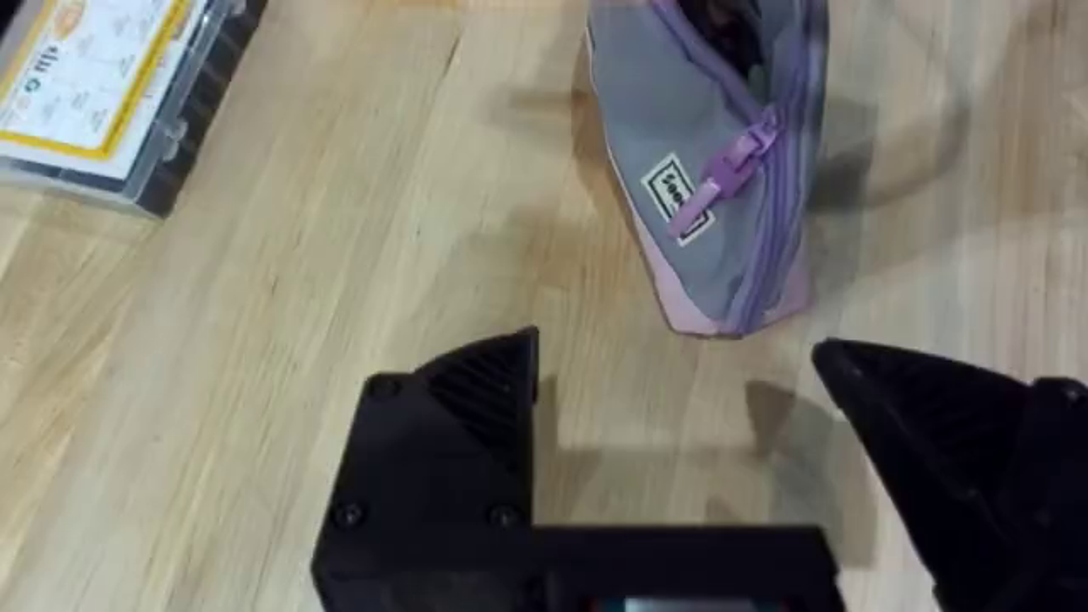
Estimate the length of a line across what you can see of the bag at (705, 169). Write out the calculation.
Physical size ~ 9.4 cm
Endpoints: (614, 169), (813, 169)
Size in the image = 813 - 614 = 199 px
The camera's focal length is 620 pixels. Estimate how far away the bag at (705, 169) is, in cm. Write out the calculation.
Depth = focal length * physical size / size in the image = 620 * 9.4 / 199 = 29.3 cm
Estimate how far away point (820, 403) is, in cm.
30.2
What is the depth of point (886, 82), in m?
0.35
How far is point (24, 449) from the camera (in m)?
0.34
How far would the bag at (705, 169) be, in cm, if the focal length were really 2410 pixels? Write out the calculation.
Depth = focal length * physical size / size in the image = 2410 * 9.4 / 199 = 113.8 cm
